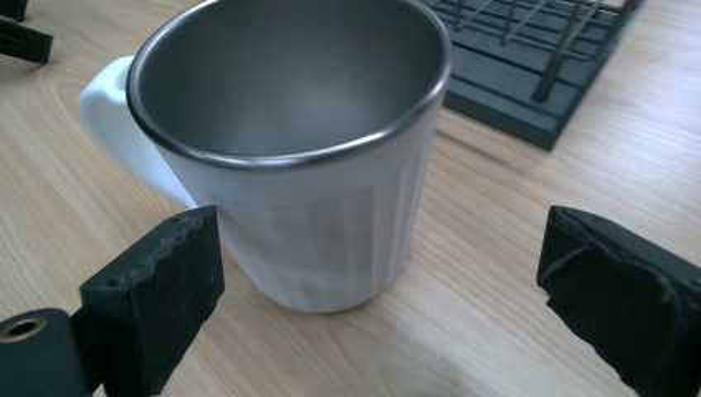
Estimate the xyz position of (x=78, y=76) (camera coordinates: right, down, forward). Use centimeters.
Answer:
(-20.9, -9.3, 27.4)

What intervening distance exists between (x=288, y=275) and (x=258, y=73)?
0.282ft

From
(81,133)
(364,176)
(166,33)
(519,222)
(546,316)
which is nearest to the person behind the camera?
(364,176)

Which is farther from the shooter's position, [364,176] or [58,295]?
[58,295]

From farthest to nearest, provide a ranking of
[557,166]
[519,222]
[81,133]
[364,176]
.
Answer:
[81,133] → [557,166] → [519,222] → [364,176]

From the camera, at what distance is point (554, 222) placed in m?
0.084

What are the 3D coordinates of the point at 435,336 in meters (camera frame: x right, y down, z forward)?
(0.035, 0.057, 0.147)

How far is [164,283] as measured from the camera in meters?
0.067

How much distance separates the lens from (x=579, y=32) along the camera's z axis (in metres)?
0.204

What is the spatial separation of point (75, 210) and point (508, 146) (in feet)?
0.809

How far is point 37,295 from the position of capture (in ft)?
0.549

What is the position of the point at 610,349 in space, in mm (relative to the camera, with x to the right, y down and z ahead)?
(51, 30, 70)

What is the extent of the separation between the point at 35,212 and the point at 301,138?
15.9 centimetres

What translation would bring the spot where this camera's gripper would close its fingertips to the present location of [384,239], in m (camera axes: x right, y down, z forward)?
(0.003, 0.008, 0.015)

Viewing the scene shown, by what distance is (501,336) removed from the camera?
146 mm

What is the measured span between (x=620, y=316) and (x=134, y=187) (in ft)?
0.732

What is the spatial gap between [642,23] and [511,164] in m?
0.198

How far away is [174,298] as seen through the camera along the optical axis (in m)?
0.070

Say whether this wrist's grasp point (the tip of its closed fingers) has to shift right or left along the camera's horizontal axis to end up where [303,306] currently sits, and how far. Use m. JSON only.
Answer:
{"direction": "left", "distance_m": 0.028}

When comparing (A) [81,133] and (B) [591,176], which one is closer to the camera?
(B) [591,176]

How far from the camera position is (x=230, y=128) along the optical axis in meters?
0.151

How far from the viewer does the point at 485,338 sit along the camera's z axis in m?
0.146

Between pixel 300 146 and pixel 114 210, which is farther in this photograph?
pixel 114 210

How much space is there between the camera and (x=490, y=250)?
16.9cm

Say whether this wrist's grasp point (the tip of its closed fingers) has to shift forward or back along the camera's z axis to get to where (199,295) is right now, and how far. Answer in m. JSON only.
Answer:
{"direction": "back", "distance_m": 0.034}

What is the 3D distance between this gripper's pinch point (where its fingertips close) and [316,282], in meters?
0.037

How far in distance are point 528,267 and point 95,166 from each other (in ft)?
0.810
